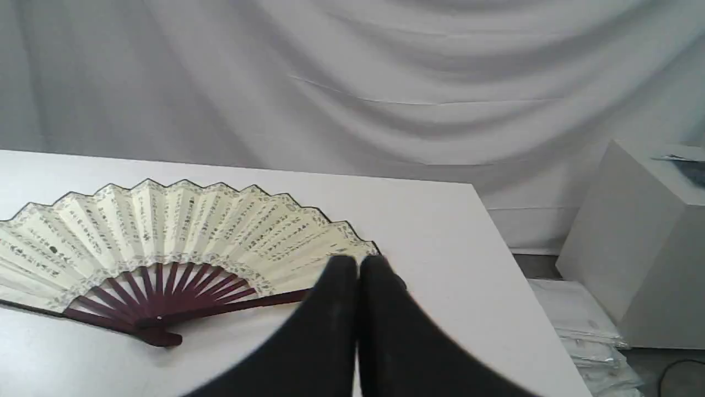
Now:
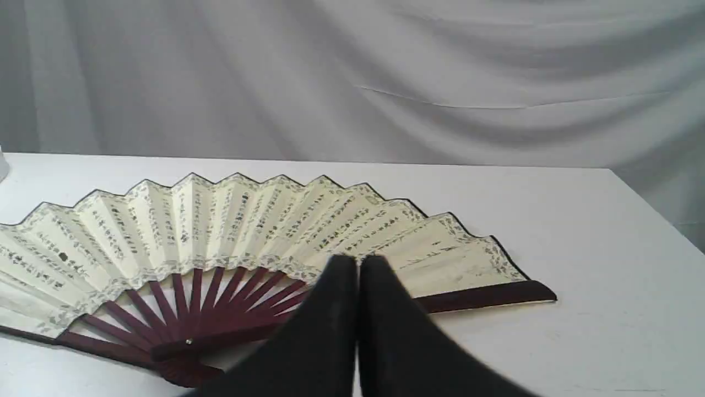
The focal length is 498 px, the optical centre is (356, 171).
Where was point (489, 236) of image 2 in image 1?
[370, 241]
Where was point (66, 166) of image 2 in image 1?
[39, 165]
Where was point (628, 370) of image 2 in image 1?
hidden
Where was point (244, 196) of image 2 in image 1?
[191, 201]
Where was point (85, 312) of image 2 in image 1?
[79, 294]
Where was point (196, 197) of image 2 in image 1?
[153, 201]
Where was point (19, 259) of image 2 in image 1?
[19, 251]
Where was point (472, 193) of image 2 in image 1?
[367, 203]
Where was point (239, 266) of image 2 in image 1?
[189, 261]
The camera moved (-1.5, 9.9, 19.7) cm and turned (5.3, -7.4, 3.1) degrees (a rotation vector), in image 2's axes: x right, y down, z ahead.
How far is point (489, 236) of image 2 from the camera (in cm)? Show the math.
In image 1: (370, 241)
Lens distortion: small
Corrected for the turn = (370, 241) rotated by (-5.3, 7.4, -3.1) degrees = (441, 287)
Shift in y = 287 - 236 = 51 px
Pixels from centre = 287 - 171 = 116 px
Depth = (focal length * move down - pixels from centre * move ahead) / shift = (498 * 9.9 - 116 * 19.7) / 51 = (4930.2 - 2285.2) / 51 = 2645 / 51 = 51.9 cm
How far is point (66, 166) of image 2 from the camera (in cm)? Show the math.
In image 1: (39, 165)
Lens distortion: small
Corrected for the turn = (39, 165) rotated by (-5.3, 7.4, -3.1) degrees = (123, 224)
Shift in y = 224 - 166 = 58 px
Pixels from centre = 224 - 171 = 53 px
Depth = (focal length * move down - pixels from centre * move ahead) / shift = (498 * 9.9 - 53 * 19.7) / 58 = (4930.2 - 1044.1) / 58 = 3886.1 / 58 = 67.0 cm
